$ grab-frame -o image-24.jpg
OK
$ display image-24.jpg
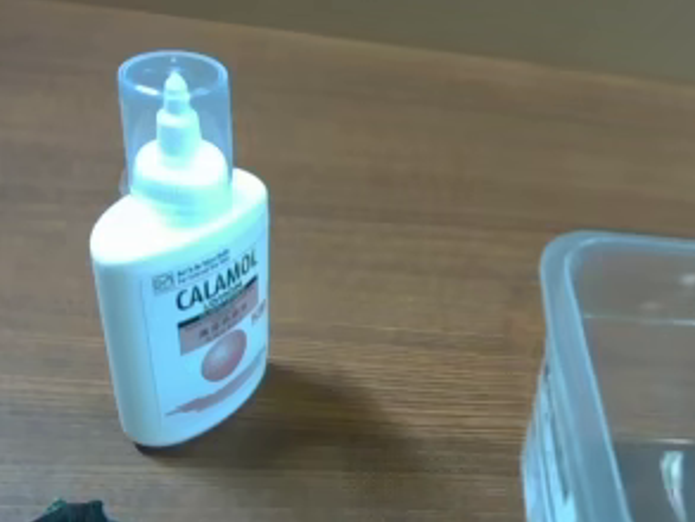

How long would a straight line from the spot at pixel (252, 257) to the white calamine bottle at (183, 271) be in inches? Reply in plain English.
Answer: My estimate is 1.1 inches.
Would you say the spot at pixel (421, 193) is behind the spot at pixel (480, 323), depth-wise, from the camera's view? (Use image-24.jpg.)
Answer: Yes.
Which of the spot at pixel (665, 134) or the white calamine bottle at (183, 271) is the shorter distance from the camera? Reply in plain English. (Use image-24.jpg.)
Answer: The white calamine bottle at (183, 271), by the look of it.
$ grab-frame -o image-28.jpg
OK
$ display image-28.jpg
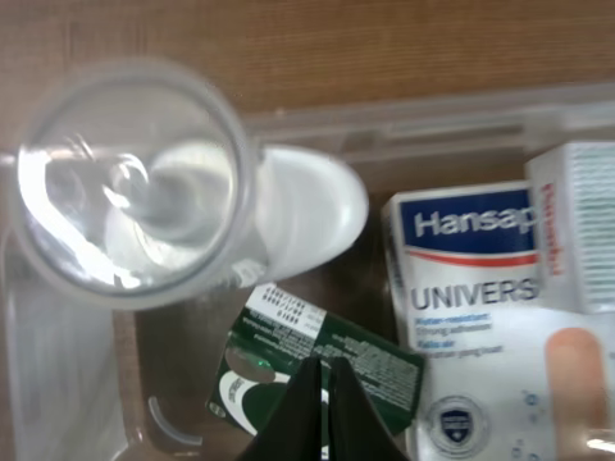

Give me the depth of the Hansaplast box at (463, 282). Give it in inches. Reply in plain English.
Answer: The camera is 5.5 inches from the Hansaplast box at (463, 282).
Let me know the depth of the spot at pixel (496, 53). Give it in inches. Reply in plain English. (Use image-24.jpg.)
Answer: Roughly 23.0 inches from the viewpoint.
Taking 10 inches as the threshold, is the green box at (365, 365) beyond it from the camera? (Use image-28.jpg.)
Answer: No.
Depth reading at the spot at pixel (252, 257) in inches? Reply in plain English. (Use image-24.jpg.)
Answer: About 10.5 inches from the camera.
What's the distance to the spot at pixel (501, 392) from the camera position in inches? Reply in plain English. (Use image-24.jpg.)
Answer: About 12.7 inches.
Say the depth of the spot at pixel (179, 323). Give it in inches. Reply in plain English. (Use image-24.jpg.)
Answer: Maybe 10.1 inches.
